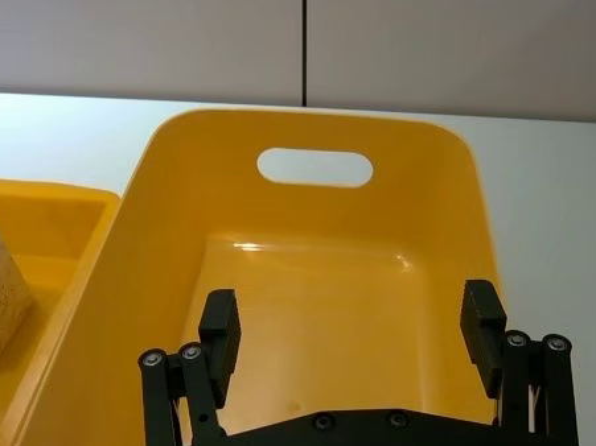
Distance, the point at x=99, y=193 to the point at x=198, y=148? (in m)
Best guess: 0.071 m.
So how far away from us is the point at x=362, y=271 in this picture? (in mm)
The depth is 393 mm.
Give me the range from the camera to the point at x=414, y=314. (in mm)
Approximately 366 mm.
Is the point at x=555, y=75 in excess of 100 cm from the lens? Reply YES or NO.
NO
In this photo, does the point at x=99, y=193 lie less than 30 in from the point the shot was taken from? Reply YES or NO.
YES
